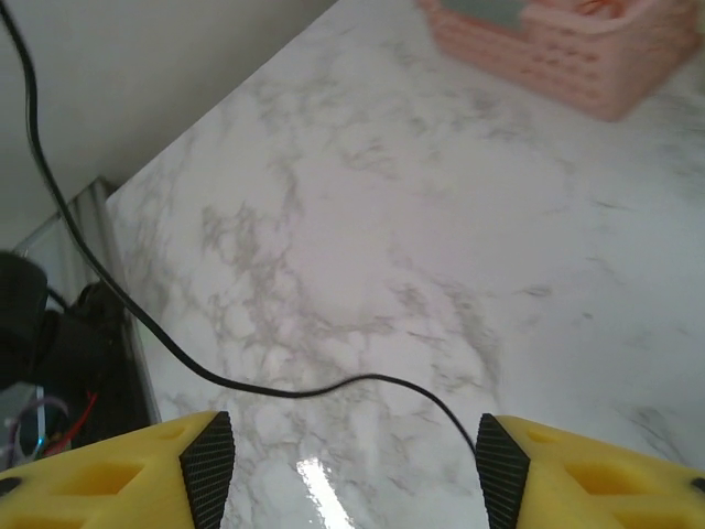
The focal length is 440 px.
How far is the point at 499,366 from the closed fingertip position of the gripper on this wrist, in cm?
18.3

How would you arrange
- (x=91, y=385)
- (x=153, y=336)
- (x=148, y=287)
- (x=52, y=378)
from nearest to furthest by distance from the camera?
(x=52, y=378) < (x=91, y=385) < (x=153, y=336) < (x=148, y=287)

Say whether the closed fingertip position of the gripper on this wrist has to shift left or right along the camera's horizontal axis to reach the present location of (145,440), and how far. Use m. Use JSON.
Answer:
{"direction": "left", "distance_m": 0.037}

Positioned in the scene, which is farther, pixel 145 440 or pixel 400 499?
pixel 400 499

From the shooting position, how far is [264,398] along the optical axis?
0.312m

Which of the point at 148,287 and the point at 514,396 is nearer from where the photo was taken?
the point at 514,396

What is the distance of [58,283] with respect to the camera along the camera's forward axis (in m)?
0.510

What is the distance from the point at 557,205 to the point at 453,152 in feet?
0.316

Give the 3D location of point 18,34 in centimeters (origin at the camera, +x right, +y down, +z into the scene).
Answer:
(-36.0, -25.1, 46.6)

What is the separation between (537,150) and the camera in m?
0.313

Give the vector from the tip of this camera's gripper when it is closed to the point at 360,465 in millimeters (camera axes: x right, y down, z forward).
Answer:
(4, 83, 166)

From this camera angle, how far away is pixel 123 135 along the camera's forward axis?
1.905ft

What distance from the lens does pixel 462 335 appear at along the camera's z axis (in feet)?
0.890

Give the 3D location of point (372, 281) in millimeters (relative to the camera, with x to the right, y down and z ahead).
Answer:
(15, 10, 320)

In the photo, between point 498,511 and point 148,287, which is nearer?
point 498,511

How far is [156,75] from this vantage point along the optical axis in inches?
21.89

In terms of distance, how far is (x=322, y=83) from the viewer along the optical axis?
18.74 inches

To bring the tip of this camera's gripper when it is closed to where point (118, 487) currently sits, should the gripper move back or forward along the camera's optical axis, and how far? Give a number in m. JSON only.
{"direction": "back", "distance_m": 0.020}

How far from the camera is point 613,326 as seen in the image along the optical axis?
237 millimetres

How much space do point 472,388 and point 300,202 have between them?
0.744 feet

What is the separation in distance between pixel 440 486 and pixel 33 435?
1.229 ft

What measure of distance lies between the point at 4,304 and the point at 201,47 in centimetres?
41.0

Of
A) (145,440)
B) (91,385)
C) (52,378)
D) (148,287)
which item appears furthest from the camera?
(148,287)

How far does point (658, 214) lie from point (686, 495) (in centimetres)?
24.5

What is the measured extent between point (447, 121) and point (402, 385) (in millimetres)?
223

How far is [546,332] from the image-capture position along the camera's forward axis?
251 mm

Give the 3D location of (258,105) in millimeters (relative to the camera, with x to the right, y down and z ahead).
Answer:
(-111, -192, 512)
